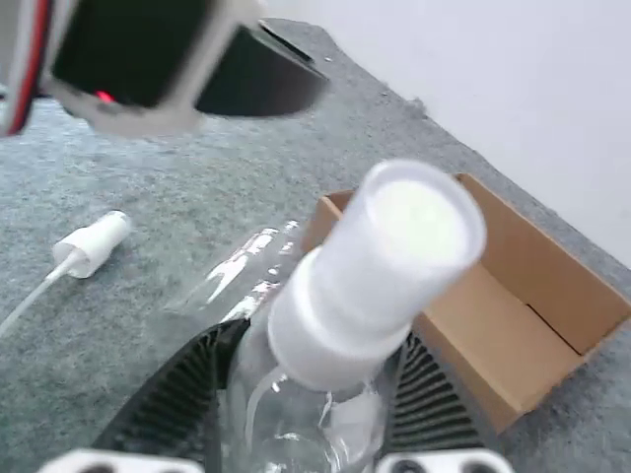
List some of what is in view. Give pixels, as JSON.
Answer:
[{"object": "clear bottle", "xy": [297, 425]}]

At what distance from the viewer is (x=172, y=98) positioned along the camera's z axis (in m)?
0.090

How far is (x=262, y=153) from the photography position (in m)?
0.398

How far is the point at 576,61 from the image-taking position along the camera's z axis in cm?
43.3

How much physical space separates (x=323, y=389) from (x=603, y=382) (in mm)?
287

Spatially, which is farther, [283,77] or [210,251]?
[210,251]

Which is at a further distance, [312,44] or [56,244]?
[312,44]

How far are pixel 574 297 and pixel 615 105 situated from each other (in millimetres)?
213

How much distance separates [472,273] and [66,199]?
0.295 meters

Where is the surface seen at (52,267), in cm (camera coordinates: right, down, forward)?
(-15.1, 1.7, 24.7)

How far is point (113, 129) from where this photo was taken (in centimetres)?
8.9

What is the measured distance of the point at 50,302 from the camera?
231mm

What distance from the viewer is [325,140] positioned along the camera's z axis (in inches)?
17.71

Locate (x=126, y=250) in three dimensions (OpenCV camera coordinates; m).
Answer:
(-0.120, 0.008, 0.270)

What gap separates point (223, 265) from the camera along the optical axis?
0.932ft

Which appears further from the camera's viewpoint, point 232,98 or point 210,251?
point 210,251

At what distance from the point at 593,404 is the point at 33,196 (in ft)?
1.252

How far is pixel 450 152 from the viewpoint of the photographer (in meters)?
0.517
